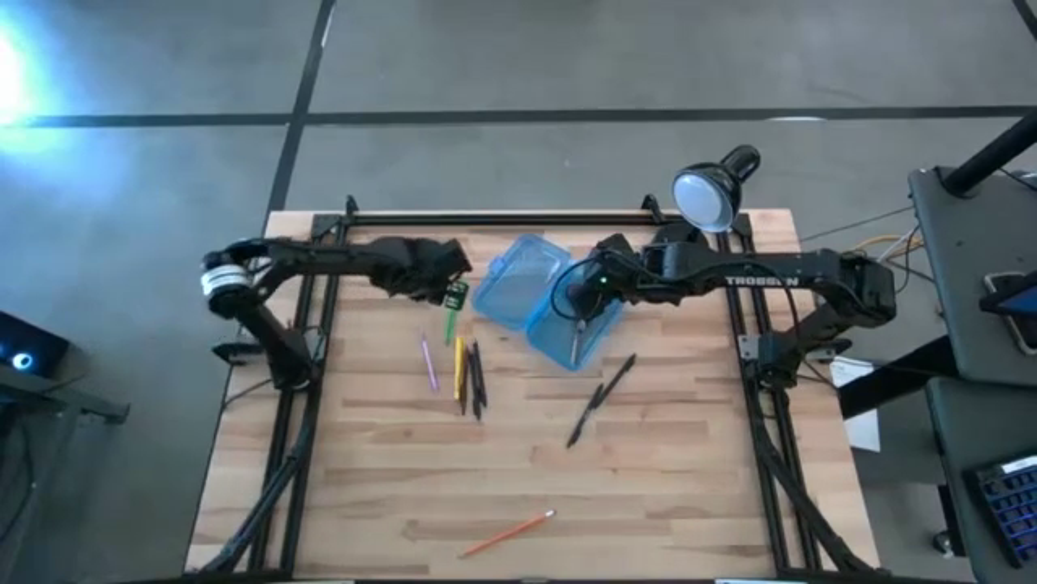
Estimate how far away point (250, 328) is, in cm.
78.3
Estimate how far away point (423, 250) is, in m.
0.890
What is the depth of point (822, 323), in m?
0.771
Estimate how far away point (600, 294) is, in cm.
89.0
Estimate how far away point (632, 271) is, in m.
0.772
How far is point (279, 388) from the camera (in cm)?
94.2
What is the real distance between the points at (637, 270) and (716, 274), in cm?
11.2
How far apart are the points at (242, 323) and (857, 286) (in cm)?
86.9
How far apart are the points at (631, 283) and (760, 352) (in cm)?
33.1
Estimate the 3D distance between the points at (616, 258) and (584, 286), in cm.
13.8
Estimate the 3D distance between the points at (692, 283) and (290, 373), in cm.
69.4
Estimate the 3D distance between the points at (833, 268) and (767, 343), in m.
0.278
